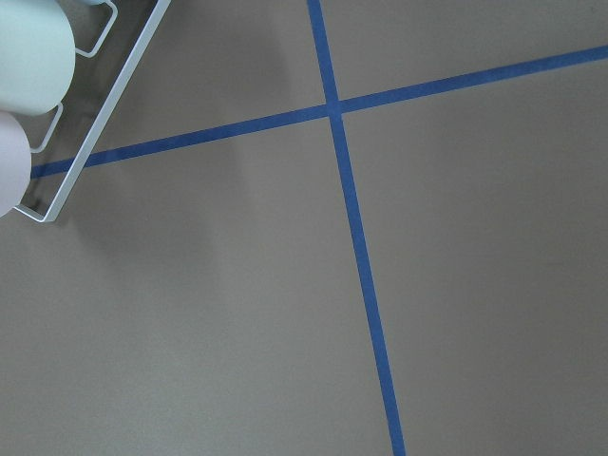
**Does point (61, 34) lie beyond 0.54 m of the camera? Reply YES or NO.**
NO.

**Range to point (178, 104) (metres)?**
The camera is 0.357 m from point (178, 104).

**How far is point (341, 322) from where the picture was taken (metres)?**
Roughly 0.358 m.

**What's the z-distance of point (517, 332) from the camera (metres)?**
0.350 m, roughly.

**Depth estimate for point (41, 419), please. In metres, please.**
Close to 0.377 m.

**Under 0.3 m from the camera, point (384, 383)? Reply YES or NO.**
NO.

**how far away is point (211, 256) from the camera in this shot
In metres, please.**
Maybe 0.362 m.

**Straight-line distance, point (341, 322) to point (211, 256) (metres)?**
About 0.119 m, straight-line.

